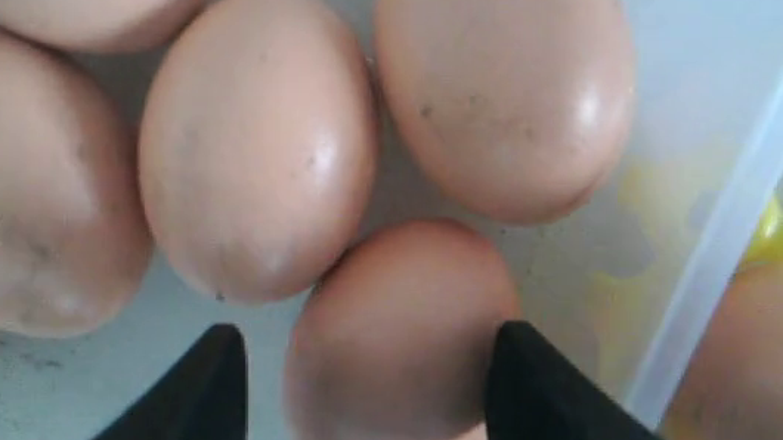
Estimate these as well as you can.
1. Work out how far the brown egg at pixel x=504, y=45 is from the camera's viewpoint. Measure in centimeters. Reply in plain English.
It's roughly 10.3 cm from the lens.
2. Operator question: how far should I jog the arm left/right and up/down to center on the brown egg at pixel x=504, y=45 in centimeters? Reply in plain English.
1.8 cm right and 5.4 cm up in the end effector's frame.
